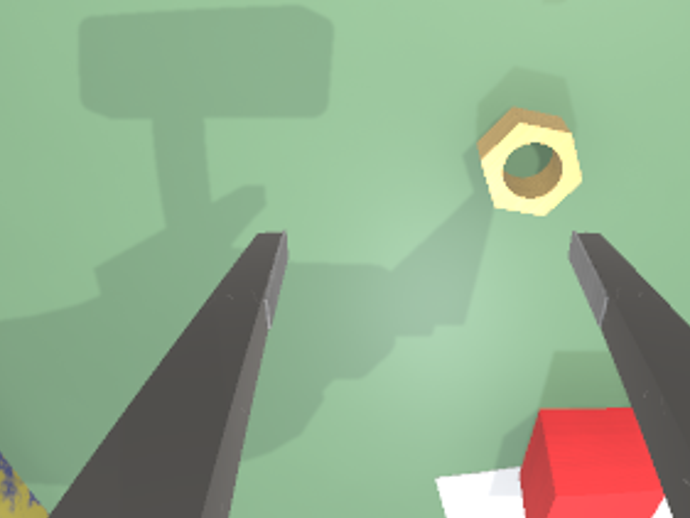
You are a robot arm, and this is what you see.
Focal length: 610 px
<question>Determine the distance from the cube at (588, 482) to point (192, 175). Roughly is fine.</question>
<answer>I get 168 millimeters.</answer>
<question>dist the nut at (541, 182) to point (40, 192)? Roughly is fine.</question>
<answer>Looks like 167 millimeters.</answer>
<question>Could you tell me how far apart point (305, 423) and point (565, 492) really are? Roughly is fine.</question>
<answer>Somewhere around 104 millimeters.</answer>
